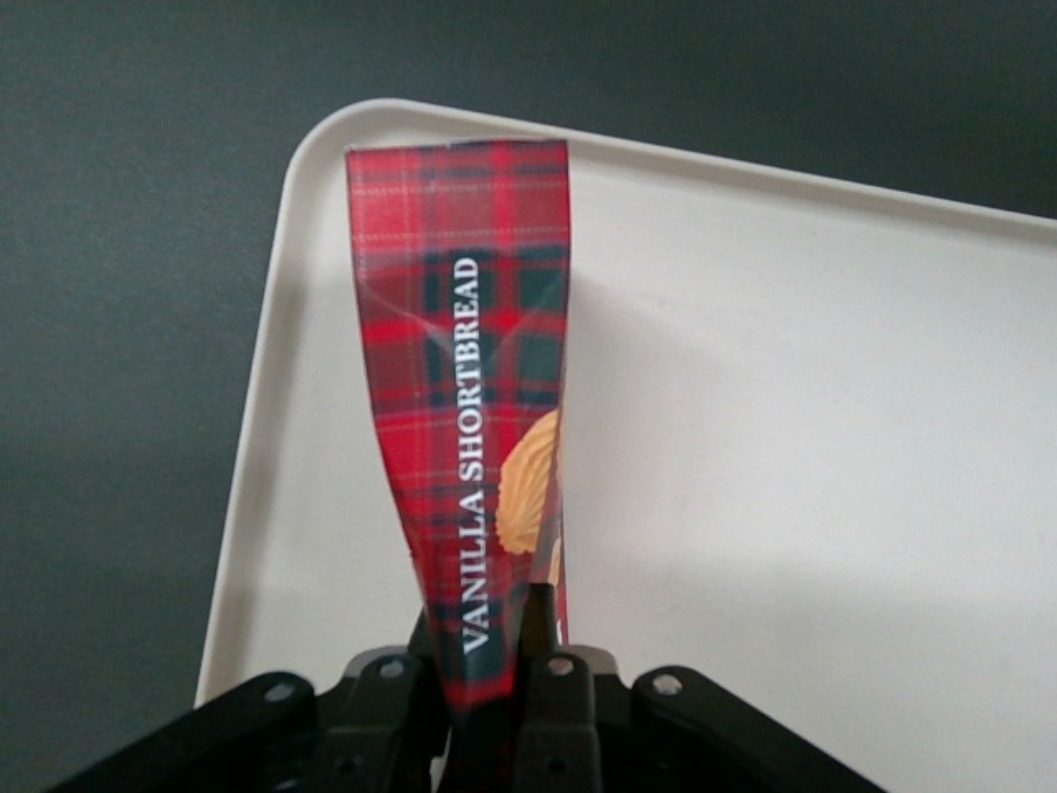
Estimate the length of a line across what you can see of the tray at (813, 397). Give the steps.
True size ≈ 18.3 cm
Opposite edges: (635, 674), (701, 156)
Apparent size = √((701 - 635)² + (674 - 156)²) = 522 px
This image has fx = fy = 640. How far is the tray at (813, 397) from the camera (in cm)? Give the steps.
Depth = focal length × true size / apparent size = 640 × 18.3 / 522 = 22.4 cm
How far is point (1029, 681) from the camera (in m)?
0.231
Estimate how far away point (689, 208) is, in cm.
22.8
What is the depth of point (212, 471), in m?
0.215
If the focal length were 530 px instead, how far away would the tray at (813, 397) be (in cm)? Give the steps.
Depth = focal length × true size / apparent size = 530 × 18.3 / 522 = 18.6 cm
